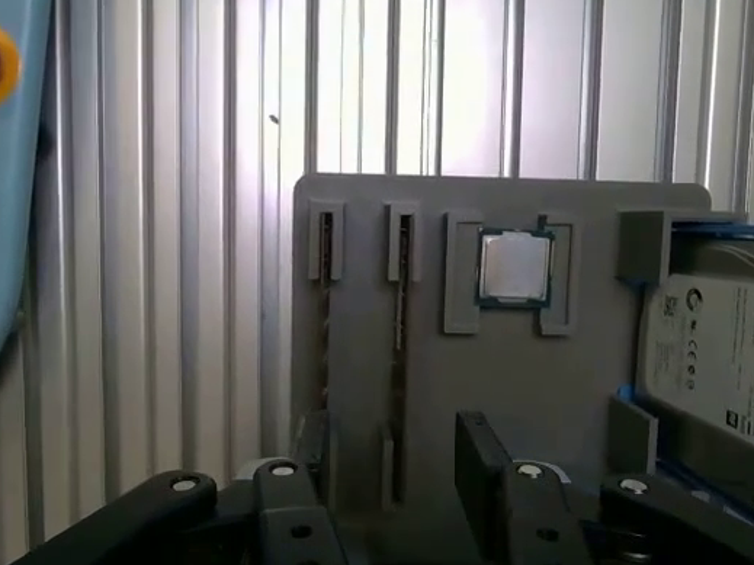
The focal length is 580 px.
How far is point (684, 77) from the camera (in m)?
0.284
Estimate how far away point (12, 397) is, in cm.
28.8
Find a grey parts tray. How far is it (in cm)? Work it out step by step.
Location: (542, 369)
Opposite edges: (292, 360), (632, 369)
Size in pixels = √((632 - 292)² + (369 - 360)²) = 340 px
Real size ≈ 17.1 cm
Depth = focal length × real size / size in pixels = 580 × 17.1 / 340 = 29.2 cm
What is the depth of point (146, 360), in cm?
28.8
